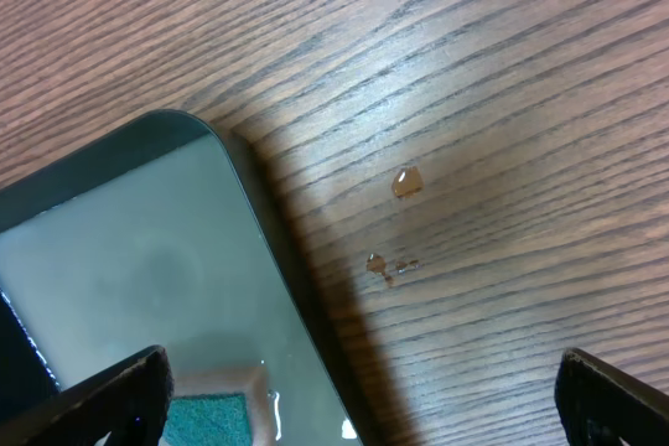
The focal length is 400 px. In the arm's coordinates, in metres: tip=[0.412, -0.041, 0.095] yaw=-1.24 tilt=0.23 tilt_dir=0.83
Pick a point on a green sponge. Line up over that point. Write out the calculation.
Green sponge: at (207, 416)
Going straight down, the gripper lands at: (386, 247)
Error right in the picture ≈ -0.083 m
Error up in the picture ≈ -0.081 m
Picture right, in the arm's axes = (cos(yaw), sin(yaw)) = (cos(-1.24), sin(-1.24)) = (0.325, -0.946)
Picture up, in the arm's axes = (-sin(yaw), cos(yaw)) = (0.946, 0.325)
Move = error right × picture right + error up × picture up = -0.083 × (0.325, -0.946) + (-0.081) × (0.946, 0.325) = (-0.104, 0.052) m
Goal = tip + move = (0.412, -0.041) + (-0.104, 0.052) = (0.308, 0.011) m
Distance to move = √((-0.104)² + 0.052²) = 0.116 m
Lined up before the move (within 0.02 m)? 0.116 ≥ 0.02, so no
